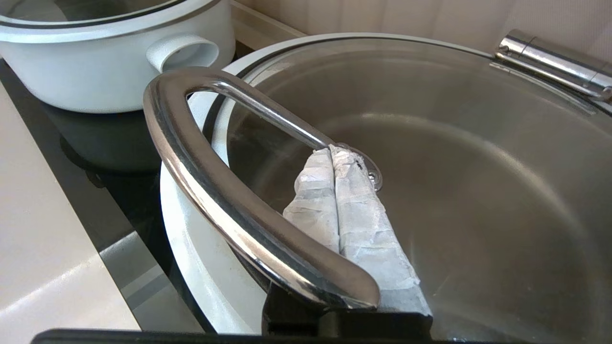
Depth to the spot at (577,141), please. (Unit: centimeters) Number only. 25.6
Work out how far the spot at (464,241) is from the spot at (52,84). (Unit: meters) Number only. 0.499
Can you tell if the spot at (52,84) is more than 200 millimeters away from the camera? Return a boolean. True
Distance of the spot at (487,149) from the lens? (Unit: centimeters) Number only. 29.3
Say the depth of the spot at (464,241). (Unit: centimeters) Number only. 25.6
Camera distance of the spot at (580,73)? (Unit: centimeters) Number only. 28.2
